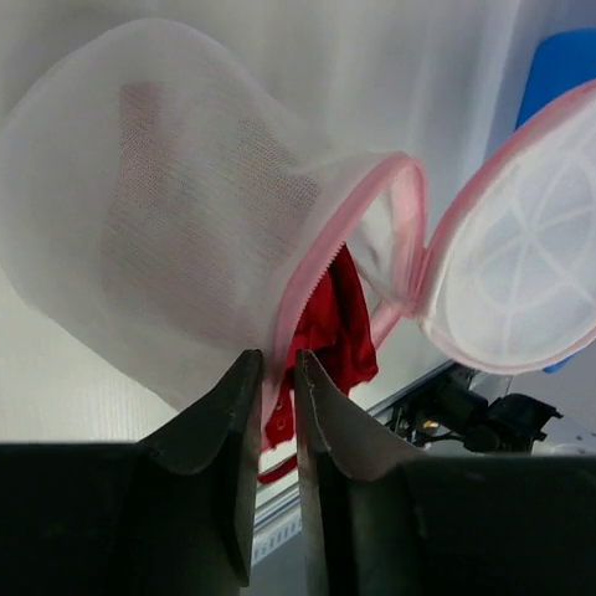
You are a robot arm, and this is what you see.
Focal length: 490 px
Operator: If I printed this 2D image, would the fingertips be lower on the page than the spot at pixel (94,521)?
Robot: No.
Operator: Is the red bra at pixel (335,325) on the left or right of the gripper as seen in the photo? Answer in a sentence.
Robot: I'd say right.
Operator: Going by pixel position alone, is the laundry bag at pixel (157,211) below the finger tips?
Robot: No.
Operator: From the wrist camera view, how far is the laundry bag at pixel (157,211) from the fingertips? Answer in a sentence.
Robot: The gap is 67 millimetres.
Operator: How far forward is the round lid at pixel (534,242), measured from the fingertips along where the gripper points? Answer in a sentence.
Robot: That'd be 107 millimetres.
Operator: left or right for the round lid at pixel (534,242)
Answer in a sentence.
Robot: For the round lid at pixel (534,242), it's right.
